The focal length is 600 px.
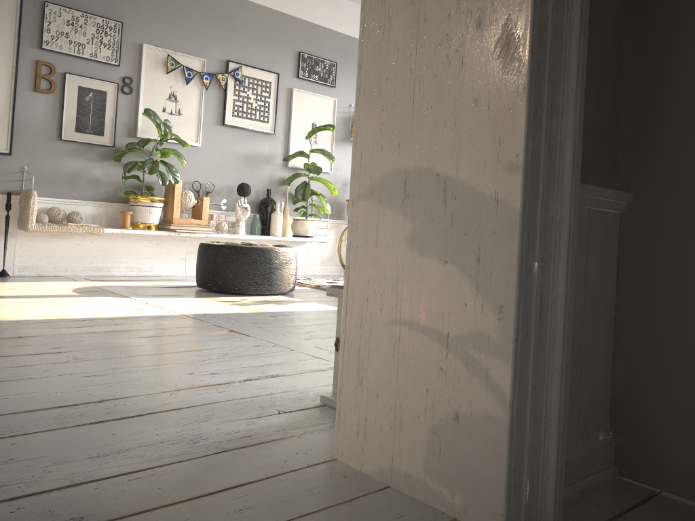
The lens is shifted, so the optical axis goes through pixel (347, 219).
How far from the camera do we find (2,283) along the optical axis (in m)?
4.00

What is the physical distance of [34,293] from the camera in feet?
11.7

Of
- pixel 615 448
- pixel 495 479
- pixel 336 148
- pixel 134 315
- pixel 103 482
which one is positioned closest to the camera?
pixel 495 479

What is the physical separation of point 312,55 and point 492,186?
5492 mm

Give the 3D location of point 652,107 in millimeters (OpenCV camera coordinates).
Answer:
(634, -233, 1249)

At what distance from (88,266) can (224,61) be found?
2202 mm

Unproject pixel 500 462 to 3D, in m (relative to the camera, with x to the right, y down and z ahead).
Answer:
(0.25, 0.39, 0.97)

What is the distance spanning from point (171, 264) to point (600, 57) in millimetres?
4610

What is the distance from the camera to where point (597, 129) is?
1.22m

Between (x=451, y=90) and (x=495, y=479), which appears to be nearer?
(x=495, y=479)

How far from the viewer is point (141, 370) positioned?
1909mm

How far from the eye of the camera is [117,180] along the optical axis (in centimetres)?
495

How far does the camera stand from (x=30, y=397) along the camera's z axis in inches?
60.9

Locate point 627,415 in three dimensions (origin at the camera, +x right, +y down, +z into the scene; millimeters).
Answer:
(583, 408, 1250)

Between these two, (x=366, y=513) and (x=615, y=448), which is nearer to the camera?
(x=366, y=513)

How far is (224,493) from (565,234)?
0.75m

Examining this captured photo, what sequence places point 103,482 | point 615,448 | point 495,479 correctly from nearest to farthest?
1. point 495,479
2. point 103,482
3. point 615,448

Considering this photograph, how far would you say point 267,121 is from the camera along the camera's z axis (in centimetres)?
588

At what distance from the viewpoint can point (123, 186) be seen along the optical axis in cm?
499

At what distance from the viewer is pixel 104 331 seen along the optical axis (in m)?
2.50

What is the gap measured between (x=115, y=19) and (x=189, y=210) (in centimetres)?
169

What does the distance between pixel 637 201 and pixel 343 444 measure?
2.62ft

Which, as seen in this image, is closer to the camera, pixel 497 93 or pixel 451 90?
pixel 497 93
